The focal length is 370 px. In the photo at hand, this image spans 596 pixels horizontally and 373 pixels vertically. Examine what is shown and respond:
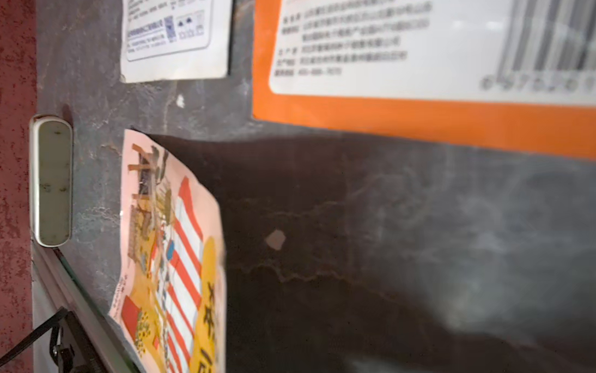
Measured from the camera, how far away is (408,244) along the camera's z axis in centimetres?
9.3

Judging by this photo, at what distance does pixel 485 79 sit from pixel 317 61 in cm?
4.1

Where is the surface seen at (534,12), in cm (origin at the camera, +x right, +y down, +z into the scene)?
(3.9, -2.7, 7.7)

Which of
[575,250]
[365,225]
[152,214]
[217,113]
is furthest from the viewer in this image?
[152,214]

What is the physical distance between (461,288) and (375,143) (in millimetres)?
36

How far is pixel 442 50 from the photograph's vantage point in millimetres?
86

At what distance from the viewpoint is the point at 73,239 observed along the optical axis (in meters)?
0.293

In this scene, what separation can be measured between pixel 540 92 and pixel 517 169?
1.3 cm

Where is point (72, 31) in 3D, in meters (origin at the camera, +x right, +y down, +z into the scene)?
(-0.182, -0.118, 0.274)

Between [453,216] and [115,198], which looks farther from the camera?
[115,198]

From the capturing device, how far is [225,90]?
139 mm

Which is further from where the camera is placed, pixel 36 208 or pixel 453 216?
pixel 36 208

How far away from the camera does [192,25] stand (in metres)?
0.148

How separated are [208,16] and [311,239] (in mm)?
89

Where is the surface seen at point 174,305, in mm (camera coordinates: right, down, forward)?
(-53, 47, 147)

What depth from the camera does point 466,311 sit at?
8.5cm

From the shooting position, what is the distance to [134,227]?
0.632ft

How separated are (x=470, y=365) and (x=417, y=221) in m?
0.030

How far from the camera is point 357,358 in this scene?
0.102 metres

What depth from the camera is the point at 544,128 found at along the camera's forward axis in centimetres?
7.6

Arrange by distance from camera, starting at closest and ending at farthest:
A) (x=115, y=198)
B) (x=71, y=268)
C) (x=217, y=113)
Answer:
1. (x=217, y=113)
2. (x=115, y=198)
3. (x=71, y=268)

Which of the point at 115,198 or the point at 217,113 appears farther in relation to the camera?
the point at 115,198

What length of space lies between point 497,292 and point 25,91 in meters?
0.532
